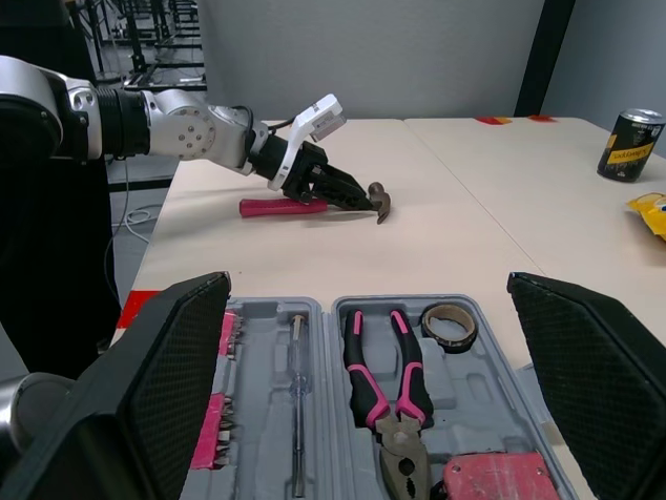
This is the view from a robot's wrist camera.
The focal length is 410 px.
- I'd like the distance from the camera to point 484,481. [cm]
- 21.3 centimetres.
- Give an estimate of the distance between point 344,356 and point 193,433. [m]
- Roughly 0.219 metres in a straight line.
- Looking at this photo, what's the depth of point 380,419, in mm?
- I'd say 244 millimetres.
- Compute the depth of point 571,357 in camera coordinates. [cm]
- Depth: 7.7 centimetres.
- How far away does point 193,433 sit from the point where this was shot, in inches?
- Roughly 3.0 inches from the viewpoint.
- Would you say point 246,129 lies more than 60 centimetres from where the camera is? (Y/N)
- N
